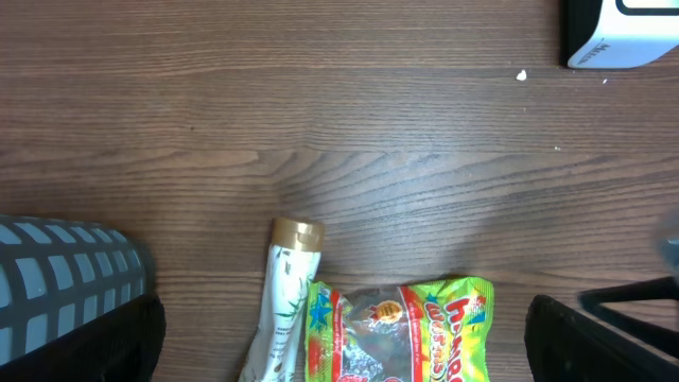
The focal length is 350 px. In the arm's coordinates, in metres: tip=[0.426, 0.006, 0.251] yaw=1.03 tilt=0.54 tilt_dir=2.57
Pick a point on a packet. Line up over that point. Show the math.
Packet: at (397, 333)
Spot straight below the gripper: (334, 245)
Gap right in the image ≈ 0.056 m
Gap up in the image ≈ -0.075 m
Image right, in the arm's axes = (cos(yaw), sin(yaw)) = (cos(1.03), sin(1.03)) = (0.515, 0.857)
Image up, in the arm's axes = (-sin(yaw), cos(yaw)) = (-0.857, 0.515)
Move = gap right × image right + gap up × image up = 0.056 × (0.515, 0.857) + (-0.075) × (-0.857, 0.515) = (0.093, 0.009) m
Target = tip + move = (0.426, 0.006) + (0.093, 0.009) = (0.519, 0.015) m
Length of the move = √(0.093² + 0.009²) = 0.093 m
Lined up before the move (within 0.02 m)? 0.093 ≥ 0.02, so no
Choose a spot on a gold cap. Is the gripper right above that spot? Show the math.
Gold cap: at (298, 233)
Spot straight below the gripper: (334, 245)
Gap right in the image ≈ -0.032 m
Gap up in the image ≈ 0.013 m
Image right, in the arm's axes = (cos(yaw), sin(yaw)) = (cos(1.03), sin(1.03)) = (0.515, 0.857)
Image up, in the arm's axes = (-sin(yaw), cos(yaw)) = (-0.857, 0.515)
Move = gap right × image right + gap up × image up = -0.032 × (0.515, 0.857) + 0.013 × (-0.857, 0.515) = (-0.028, -0.021) m
Target = tip + move = (0.426, 0.006) + (-0.028, -0.021) = (0.398, -0.015) m
Length of the move = √((-0.028)² + (-0.021)²) = 0.035 m
Lined up (within 0.02 m)? 0.035 ≥ 0.02, so no
